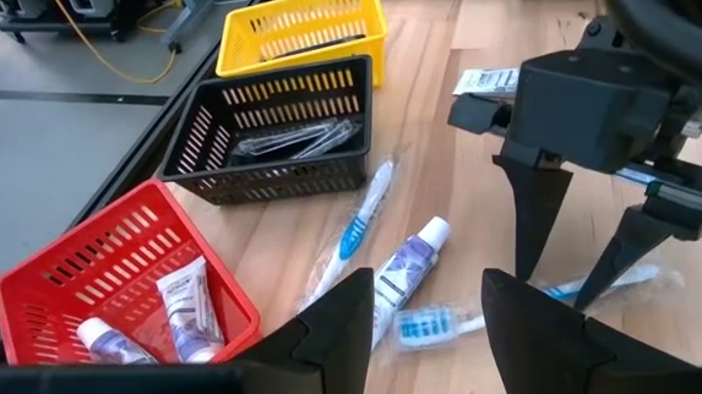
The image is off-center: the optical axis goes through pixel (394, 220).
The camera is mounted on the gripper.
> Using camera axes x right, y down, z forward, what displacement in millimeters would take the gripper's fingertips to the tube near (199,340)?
[-125, 52, 123]
